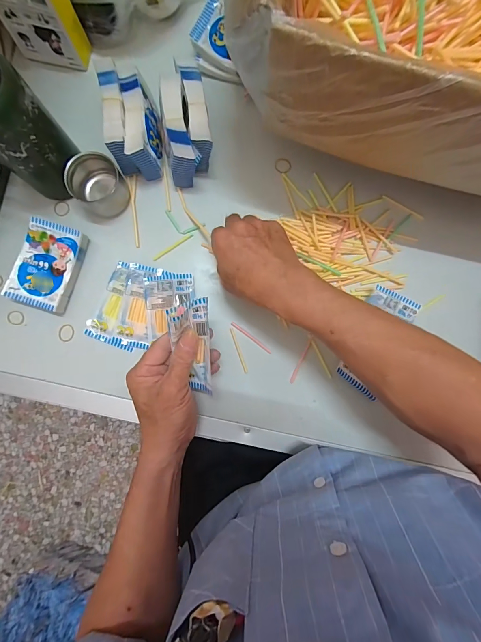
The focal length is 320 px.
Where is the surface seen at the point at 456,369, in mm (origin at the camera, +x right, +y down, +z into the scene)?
(175, 40, 258)

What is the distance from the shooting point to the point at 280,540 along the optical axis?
0.249 meters

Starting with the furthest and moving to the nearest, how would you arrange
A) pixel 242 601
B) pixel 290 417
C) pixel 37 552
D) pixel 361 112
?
pixel 37 552, pixel 290 417, pixel 361 112, pixel 242 601

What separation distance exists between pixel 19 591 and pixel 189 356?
0.995 meters

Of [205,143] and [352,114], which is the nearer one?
[352,114]

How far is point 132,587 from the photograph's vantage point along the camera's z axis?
0.296 metres

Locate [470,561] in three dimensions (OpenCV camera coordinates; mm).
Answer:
(141, 148, 196)

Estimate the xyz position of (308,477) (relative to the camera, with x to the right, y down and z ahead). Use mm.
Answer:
(68, 158, 324)

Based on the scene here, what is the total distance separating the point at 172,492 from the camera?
1.101 ft

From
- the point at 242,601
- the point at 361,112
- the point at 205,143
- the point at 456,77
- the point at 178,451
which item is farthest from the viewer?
the point at 205,143

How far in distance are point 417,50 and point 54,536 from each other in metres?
1.413

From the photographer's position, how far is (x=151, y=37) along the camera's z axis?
44.7 centimetres

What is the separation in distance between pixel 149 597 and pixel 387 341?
1.058ft

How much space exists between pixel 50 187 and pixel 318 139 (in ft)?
1.063

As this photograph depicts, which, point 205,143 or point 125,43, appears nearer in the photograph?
point 205,143

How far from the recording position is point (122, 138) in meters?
0.360

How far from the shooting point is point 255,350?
418 mm

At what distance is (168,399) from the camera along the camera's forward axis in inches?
12.54

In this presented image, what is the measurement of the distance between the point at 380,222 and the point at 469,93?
0.205 m

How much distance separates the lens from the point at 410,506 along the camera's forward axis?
24.3 cm

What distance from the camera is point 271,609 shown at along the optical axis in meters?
0.191

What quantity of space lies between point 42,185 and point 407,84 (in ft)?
1.293

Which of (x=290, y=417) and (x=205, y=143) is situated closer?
(x=205, y=143)
